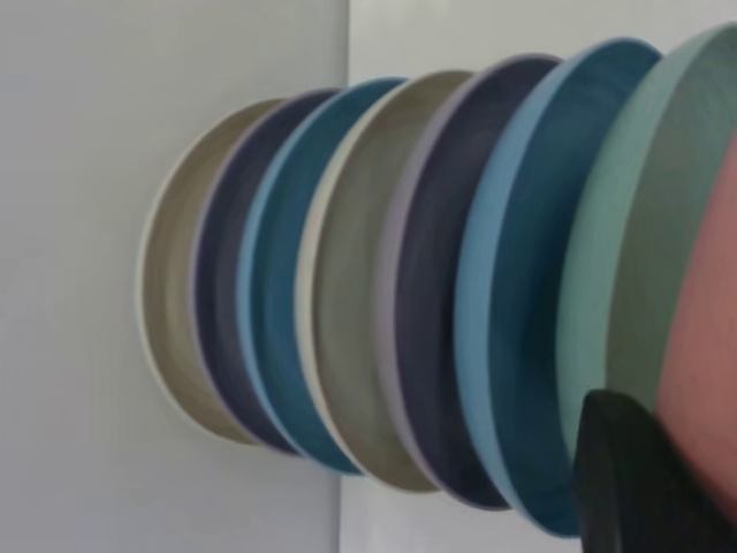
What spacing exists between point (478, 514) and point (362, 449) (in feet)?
0.630

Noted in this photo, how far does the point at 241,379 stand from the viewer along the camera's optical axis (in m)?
0.326

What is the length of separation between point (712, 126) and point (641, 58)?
0.190 ft

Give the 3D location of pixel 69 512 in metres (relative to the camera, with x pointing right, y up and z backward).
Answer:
(-0.168, -0.125, -0.390)

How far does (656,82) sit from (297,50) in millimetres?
308

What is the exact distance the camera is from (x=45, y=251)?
1.231ft

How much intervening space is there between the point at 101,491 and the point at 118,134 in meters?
0.201

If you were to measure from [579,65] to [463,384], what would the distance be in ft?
0.404

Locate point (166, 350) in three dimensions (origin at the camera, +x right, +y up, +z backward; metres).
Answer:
(-0.104, -0.033, -0.350)

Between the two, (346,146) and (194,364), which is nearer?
(346,146)

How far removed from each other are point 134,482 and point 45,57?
24.0 cm

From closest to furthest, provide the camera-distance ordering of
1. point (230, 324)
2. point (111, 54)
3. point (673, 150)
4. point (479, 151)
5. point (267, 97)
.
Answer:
point (673, 150)
point (479, 151)
point (230, 324)
point (111, 54)
point (267, 97)

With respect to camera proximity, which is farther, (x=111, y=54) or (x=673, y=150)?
(x=111, y=54)

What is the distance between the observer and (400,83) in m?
0.339

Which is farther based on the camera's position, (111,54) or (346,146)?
(111,54)

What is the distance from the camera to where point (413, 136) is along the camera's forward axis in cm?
31.5

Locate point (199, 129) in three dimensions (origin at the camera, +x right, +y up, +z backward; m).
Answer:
(-0.107, 0.094, -0.429)

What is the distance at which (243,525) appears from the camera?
0.470m

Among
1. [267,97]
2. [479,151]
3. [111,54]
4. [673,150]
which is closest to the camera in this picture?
[673,150]

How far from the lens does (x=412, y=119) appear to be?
31.4cm

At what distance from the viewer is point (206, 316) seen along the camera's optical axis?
0.321 meters

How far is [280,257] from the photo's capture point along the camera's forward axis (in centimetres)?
29.9

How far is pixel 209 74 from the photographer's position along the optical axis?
17.07 inches
